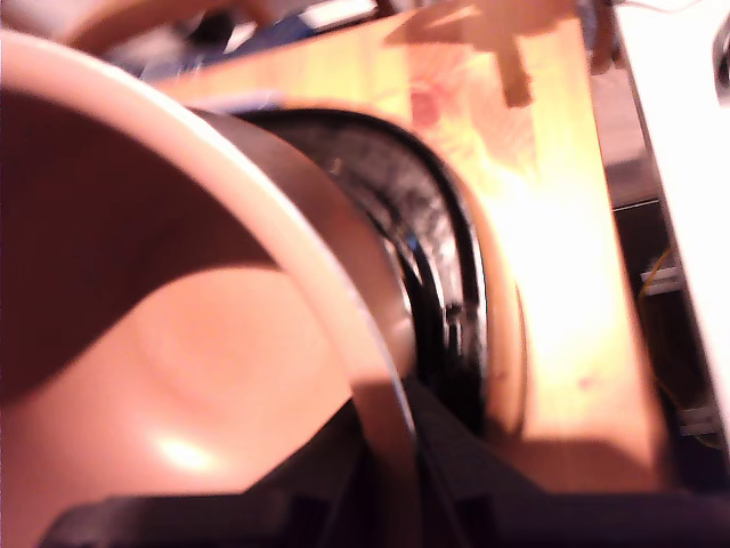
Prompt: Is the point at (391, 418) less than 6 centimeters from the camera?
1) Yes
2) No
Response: 2) No

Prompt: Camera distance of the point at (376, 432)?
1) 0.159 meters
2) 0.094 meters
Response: 2) 0.094 meters

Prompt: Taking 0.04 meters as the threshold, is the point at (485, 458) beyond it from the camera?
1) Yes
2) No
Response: 1) Yes

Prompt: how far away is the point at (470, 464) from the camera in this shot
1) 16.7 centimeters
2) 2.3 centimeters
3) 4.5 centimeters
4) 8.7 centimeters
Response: 4) 8.7 centimeters

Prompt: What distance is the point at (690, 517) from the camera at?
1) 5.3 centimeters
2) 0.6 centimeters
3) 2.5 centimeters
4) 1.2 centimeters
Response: 1) 5.3 centimeters

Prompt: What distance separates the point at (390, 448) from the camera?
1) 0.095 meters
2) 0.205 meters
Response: 1) 0.095 meters

